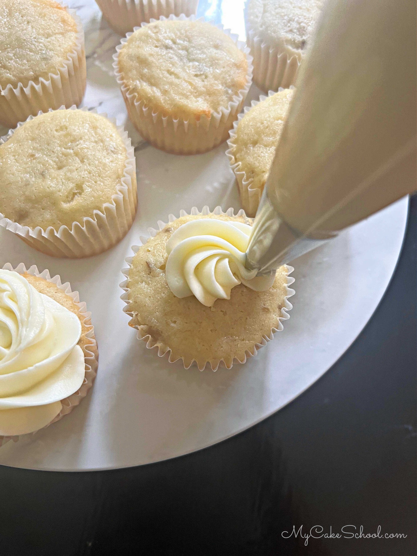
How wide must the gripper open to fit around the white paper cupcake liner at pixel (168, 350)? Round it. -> 7 cm
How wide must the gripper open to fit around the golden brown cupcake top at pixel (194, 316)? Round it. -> 6 cm
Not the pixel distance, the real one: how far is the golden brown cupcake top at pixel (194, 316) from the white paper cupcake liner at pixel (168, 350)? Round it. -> 2 cm
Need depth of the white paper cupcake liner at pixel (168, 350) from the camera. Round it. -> 26 cm
